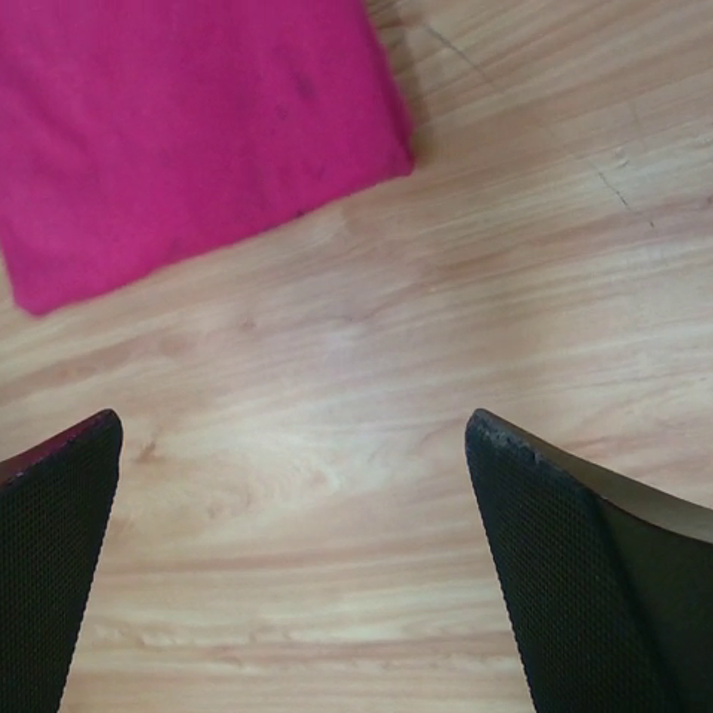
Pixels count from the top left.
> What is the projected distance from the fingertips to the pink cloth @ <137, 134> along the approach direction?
Estimated 17.3 centimeters.
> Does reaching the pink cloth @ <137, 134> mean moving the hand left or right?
Left, judging by the image.
